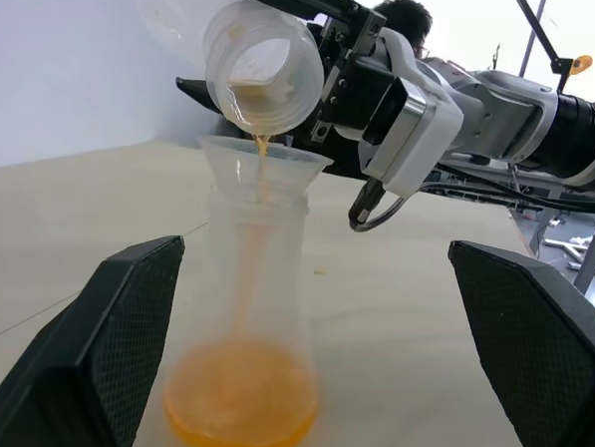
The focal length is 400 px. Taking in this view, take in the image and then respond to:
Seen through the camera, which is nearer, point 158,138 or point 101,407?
point 101,407

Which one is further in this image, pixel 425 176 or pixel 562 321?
pixel 425 176

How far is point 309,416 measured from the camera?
0.705 ft

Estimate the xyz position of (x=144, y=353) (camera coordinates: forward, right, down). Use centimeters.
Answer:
(7.3, -2.9, 2.5)

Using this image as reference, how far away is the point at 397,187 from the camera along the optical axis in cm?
17.5

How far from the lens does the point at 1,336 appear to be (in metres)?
0.26

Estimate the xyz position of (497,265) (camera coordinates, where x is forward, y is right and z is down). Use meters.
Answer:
(0.081, 0.041, 0.009)

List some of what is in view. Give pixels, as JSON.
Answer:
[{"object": "bottle", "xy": [252, 286]}, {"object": "orange liquid", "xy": [241, 410]}, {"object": "funnel", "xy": [262, 168]}]

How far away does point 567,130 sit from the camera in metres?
0.26

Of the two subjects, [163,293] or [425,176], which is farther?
[425,176]

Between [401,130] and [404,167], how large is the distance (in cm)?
1.6

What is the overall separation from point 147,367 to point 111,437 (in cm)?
1.4

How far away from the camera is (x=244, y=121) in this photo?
17.6 centimetres

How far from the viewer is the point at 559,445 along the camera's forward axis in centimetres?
6.3

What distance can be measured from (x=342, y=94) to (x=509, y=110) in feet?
0.43

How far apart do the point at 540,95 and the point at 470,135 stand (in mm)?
50

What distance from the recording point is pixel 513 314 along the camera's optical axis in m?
0.07

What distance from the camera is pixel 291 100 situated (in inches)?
6.91
